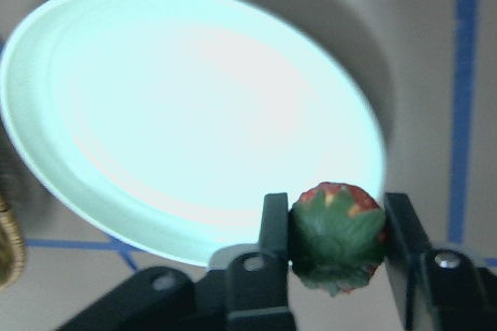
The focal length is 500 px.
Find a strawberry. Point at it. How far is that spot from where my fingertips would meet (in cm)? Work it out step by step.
Where the fingertips would meet: at (337, 221), depth ≈ 15.9 cm
Strawberry: at (337, 225), depth ≈ 13.4 cm
Forward = object depth - fingertip depth = 13.4 - 15.9 = -2.5 cm
Right of the fingertips ≈ -0.2 cm
Down from the fingertips ≈ -0.5 cm
Distance = sqrt(forward^2 + right^2 + down^2) = sqrt((-2.5)^2 + (-0.2)^2 + (-0.5)^2) = 2.6 cm
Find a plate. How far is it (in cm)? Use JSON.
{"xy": [162, 103], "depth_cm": 26.6}
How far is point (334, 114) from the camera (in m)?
0.245
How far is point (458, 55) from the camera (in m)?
0.230
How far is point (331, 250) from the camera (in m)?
0.133
